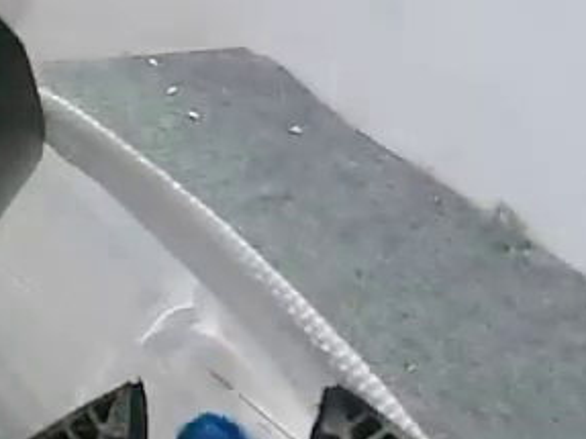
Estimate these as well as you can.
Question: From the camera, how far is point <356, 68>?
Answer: Around 60.9 centimetres.

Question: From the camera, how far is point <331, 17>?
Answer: Around 61.9 centimetres.

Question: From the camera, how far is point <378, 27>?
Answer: Around 58.8 centimetres.

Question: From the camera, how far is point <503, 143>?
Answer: Around 52.6 centimetres.

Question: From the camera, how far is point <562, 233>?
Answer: Around 50.2 centimetres.

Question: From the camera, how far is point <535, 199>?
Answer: Around 51.3 centimetres.

